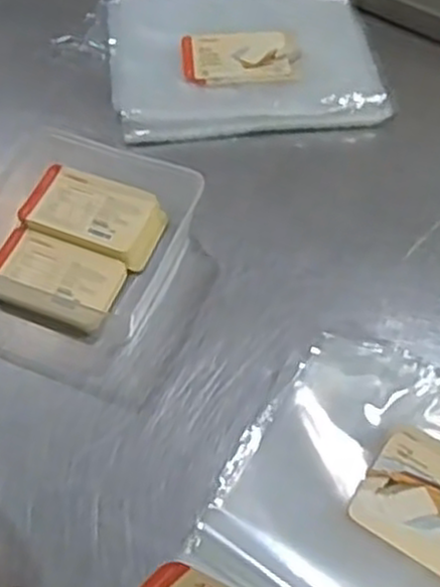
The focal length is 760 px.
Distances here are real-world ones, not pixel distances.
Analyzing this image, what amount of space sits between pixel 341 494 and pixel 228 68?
545mm

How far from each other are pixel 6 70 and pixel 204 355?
1.589ft

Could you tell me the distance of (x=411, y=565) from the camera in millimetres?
607

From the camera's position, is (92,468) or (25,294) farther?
(25,294)

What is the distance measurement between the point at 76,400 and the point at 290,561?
0.234 m

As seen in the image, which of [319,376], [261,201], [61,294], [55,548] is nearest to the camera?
[55,548]

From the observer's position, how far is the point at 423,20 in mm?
1052

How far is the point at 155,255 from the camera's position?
788 millimetres

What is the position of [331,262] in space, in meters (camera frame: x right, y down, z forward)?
(0.113, -0.031, 0.795)

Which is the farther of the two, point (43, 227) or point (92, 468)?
point (43, 227)

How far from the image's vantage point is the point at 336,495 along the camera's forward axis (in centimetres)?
62.9

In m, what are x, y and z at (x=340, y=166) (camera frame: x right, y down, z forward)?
(0.134, -0.141, 0.875)

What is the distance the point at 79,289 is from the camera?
750 millimetres

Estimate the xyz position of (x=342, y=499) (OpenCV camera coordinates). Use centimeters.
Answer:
(9.9, 16.8, 62.7)

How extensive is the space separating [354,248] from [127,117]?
31.2 cm

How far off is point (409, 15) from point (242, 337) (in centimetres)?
56.4

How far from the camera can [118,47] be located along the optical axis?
3.188ft

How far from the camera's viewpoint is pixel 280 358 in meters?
0.728

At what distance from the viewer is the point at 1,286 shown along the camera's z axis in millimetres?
745

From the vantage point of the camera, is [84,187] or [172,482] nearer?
[172,482]

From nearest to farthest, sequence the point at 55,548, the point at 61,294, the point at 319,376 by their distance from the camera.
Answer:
the point at 55,548, the point at 319,376, the point at 61,294

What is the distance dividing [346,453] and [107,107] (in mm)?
508

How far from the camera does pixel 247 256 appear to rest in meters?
0.799
